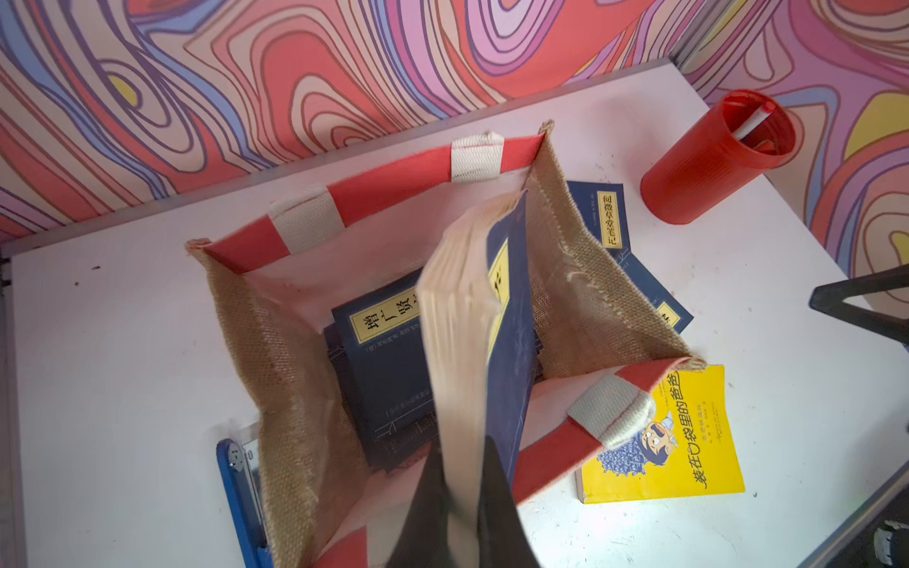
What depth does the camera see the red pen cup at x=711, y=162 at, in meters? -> 0.424
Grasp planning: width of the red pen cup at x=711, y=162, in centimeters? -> 10.2
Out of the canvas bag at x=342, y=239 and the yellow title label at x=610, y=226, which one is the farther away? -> yellow title label
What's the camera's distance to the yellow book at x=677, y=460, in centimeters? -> 38.9
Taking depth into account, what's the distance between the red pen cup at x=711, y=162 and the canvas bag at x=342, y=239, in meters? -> 0.481
